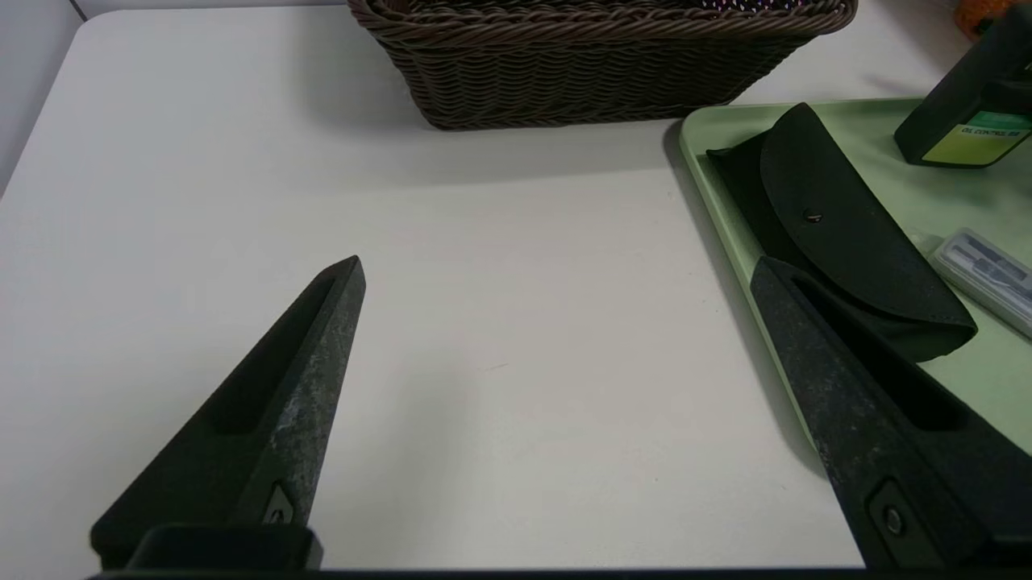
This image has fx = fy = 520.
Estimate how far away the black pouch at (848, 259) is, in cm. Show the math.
Real size ~ 16.2 cm
Opposite edges: (754, 137), (925, 359)
Size in the image = sqrt((925 - 754)**2 + (359 - 137)**2) = 280 px
Distance = focal length * real size / size in the image = 520 * 16.2 / 280 = 30.1 cm
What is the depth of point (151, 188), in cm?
32.0
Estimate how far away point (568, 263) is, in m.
0.309
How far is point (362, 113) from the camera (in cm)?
36.4
